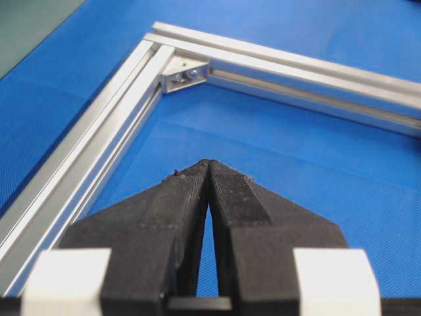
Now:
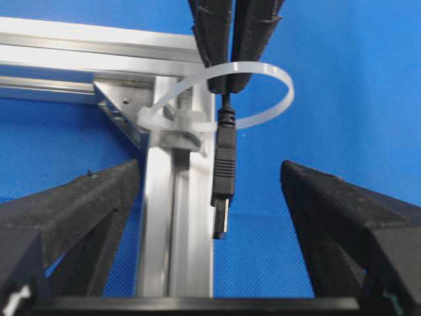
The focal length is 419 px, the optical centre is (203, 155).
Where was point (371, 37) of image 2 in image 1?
out of view
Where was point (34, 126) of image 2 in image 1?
[383, 142]
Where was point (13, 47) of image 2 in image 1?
[386, 90]
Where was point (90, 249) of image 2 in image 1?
on the gripper
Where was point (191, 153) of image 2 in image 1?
out of view
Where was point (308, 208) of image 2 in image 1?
on the gripper
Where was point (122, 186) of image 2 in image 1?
on the gripper
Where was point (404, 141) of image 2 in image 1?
out of view
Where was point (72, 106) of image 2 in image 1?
[405, 135]
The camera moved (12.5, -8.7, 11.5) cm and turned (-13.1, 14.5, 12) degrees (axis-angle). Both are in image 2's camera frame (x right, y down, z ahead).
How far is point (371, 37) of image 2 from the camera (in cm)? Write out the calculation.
In image 1: out of view, so can't triangulate
Depth by eye: about 27.2 cm
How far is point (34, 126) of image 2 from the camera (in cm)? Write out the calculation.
In image 1: (383, 142)
Lens distortion: small
With the camera's turn undone = (383, 142) rotated by (13.1, -14.5, -12) degrees = (256, 23)
Shift in x = 256 - 34 = 222 px
Pixels from centre = 256 - 203 = 53 px
Depth = (focal length * move right - pixels from centre * move ahead) / shift = (419 * 12.5 - 53 * 11.5) / 222 = (5237.5 - 609.5) / 222 = 4628 / 222 = 20.8 cm
